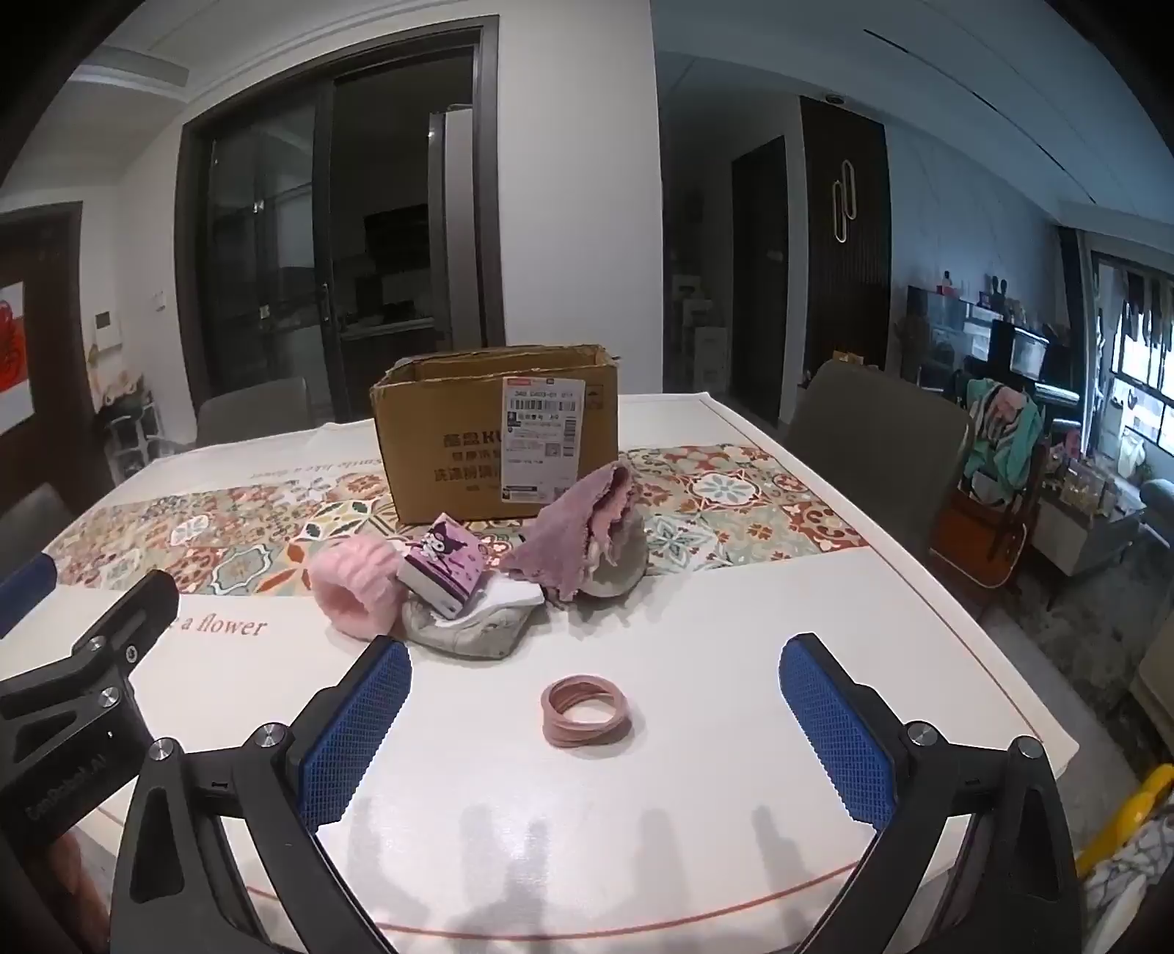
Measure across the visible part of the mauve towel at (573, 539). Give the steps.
Real span ≈ 10.6 cm
Opposite edges: (527, 579), (634, 487)
Span in pixels = sqrt((634 - 527)^2 + (579 - 487)^2) = 141 px
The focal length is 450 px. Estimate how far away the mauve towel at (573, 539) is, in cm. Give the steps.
Depth = focal length * real span / span in pixels = 450 * 10.6 / 141 = 33.8 cm
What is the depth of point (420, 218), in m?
2.945
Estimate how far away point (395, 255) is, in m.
3.102
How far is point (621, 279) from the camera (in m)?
1.502
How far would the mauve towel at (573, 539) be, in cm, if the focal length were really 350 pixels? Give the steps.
Depth = focal length * real span / span in pixels = 350 * 10.6 / 141 = 26.3 cm
